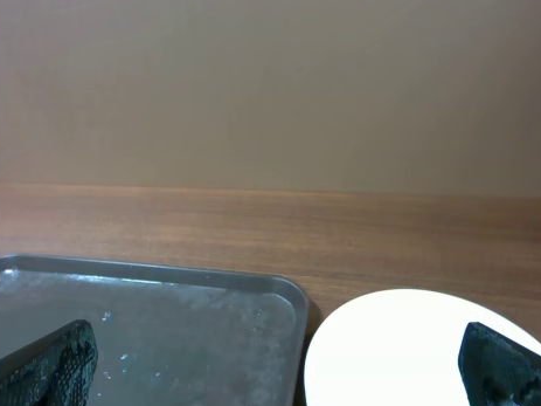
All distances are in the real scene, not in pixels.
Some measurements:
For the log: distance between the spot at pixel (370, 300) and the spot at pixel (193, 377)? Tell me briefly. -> Straight line: 0.160 meters.
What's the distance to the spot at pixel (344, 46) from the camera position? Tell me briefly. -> Roughly 0.523 meters.
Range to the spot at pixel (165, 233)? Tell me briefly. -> Around 0.534 meters.
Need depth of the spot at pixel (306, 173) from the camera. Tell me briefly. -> Depth: 0.621 meters.
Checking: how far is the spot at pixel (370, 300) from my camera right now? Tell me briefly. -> About 0.325 meters from the camera.
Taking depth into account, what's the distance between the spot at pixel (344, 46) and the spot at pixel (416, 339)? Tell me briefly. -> Around 0.393 meters.
